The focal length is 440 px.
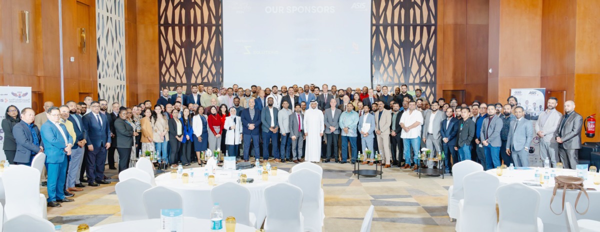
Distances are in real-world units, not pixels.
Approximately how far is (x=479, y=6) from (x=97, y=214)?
479 inches

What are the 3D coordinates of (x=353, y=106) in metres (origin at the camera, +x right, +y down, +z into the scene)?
(1.35, -0.23, 10.94)

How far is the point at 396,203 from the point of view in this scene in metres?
6.61

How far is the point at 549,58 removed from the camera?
10.7 m

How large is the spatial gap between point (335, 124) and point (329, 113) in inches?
11.9

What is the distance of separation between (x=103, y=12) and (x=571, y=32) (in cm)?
1164

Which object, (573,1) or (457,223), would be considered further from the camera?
(573,1)

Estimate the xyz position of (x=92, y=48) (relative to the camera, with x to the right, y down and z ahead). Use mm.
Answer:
(-5375, -1757, 11281)

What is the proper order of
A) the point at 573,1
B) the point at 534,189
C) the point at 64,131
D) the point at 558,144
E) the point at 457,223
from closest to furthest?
the point at 534,189
the point at 457,223
the point at 64,131
the point at 558,144
the point at 573,1

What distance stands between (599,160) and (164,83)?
38.2 ft

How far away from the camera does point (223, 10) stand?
45.1 feet

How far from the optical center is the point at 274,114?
34.7 ft

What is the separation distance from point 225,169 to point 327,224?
1521 mm

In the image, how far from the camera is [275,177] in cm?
540

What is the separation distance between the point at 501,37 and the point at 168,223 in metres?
10.8

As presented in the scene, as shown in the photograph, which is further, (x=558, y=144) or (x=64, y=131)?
(x=558, y=144)

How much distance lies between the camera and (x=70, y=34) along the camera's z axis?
34.1 feet

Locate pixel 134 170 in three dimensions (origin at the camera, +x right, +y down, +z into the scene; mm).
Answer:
(-1852, 608, 4875)

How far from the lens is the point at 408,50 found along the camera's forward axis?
13883 mm

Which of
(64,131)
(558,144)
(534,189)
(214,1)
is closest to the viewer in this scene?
(534,189)

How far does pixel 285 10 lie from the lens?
13797 millimetres

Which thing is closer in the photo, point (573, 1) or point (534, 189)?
point (534, 189)

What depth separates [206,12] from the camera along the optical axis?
45.4 feet
